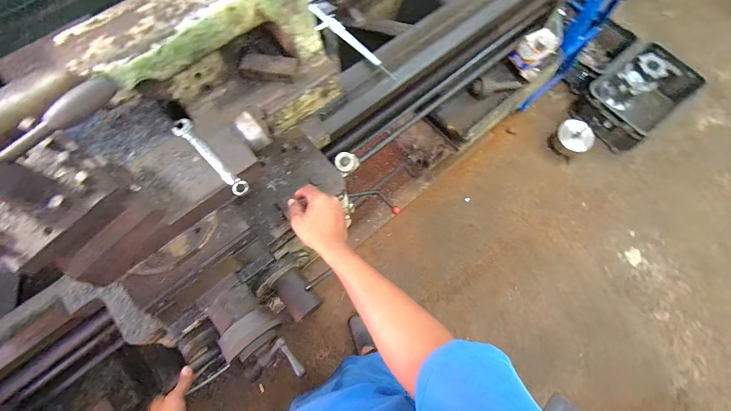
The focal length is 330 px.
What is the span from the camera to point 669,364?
1380 mm

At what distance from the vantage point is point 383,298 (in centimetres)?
47.4

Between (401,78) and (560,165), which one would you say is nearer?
(401,78)

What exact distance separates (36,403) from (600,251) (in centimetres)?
206.4

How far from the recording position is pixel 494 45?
1.092 meters

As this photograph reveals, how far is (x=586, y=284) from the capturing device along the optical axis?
4.868ft

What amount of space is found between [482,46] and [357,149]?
0.497m

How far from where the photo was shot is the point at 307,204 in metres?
0.543

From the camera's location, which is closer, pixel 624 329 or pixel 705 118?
pixel 624 329

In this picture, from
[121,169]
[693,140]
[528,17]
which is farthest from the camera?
[693,140]

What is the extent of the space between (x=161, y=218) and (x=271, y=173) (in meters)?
0.217

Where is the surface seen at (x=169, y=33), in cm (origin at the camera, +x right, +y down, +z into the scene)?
(-31.2, -27.3, 52.6)

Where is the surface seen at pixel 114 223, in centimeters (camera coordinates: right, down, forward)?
(-36.5, 2.6, 48.1)

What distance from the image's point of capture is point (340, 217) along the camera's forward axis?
54.3cm

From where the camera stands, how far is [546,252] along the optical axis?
5.088ft

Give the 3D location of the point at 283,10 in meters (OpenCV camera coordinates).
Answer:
(-0.153, -0.360, 0.615)

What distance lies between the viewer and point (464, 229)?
1606 millimetres

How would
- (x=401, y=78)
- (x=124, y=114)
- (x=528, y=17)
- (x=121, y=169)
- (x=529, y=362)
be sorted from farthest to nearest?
(x=529, y=362)
(x=528, y=17)
(x=401, y=78)
(x=124, y=114)
(x=121, y=169)

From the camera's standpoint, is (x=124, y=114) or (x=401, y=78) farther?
(x=401, y=78)

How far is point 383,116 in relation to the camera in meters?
0.922

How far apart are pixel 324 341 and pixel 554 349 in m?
0.975

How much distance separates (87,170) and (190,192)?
142mm

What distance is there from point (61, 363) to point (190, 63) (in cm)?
77.2
